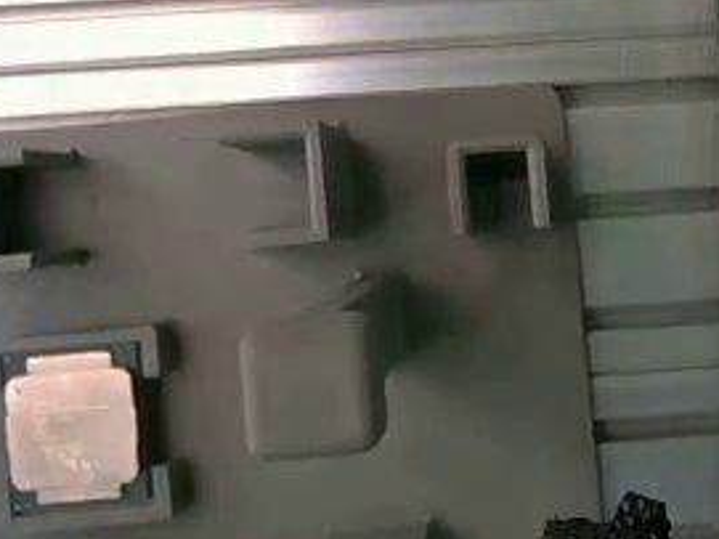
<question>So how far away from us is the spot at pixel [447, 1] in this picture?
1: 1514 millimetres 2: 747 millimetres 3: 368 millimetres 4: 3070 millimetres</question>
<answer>3</answer>
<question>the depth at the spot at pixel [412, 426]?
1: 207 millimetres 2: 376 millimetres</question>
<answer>2</answer>
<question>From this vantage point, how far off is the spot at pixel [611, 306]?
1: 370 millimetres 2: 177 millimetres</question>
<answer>1</answer>
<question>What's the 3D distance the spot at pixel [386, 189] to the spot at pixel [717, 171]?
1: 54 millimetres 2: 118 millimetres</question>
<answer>2</answer>
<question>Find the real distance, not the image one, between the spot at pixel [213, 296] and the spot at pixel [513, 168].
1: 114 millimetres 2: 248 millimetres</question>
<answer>1</answer>
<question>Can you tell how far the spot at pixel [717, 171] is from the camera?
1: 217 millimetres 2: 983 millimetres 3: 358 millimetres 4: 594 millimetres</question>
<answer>3</answer>
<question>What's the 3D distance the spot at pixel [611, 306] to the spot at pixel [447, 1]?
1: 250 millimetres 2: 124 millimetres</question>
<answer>2</answer>
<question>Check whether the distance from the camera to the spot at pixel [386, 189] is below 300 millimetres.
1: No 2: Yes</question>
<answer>1</answer>
